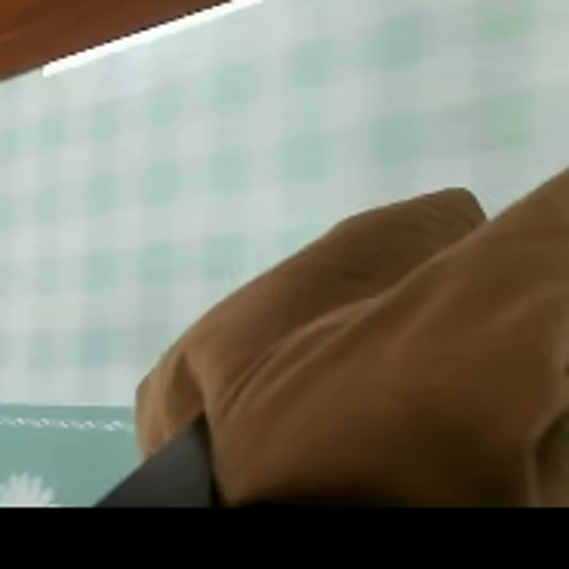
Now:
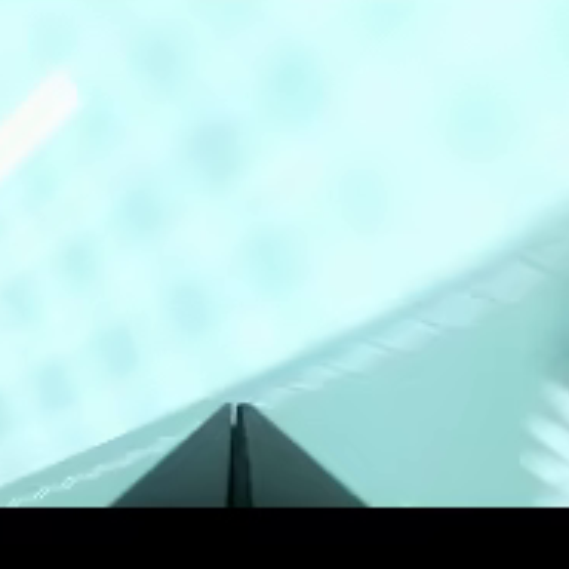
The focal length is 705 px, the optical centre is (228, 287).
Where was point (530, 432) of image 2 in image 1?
out of view
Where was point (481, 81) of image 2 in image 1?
out of view
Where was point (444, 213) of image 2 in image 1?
out of view
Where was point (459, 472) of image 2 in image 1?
out of view
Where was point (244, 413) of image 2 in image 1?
on the gripper
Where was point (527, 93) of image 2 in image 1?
out of view
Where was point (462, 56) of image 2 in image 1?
out of view
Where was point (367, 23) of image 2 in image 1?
out of view
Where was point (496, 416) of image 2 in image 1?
out of view
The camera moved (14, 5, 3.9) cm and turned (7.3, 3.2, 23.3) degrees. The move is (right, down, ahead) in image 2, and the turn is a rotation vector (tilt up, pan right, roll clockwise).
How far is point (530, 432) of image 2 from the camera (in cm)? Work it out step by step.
Match in image 1: out of view, so can't triangulate
Depth ≈ 40.0 cm
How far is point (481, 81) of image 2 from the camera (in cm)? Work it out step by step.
Match in image 1: out of view, so can't triangulate
Depth ≈ 40.3 cm
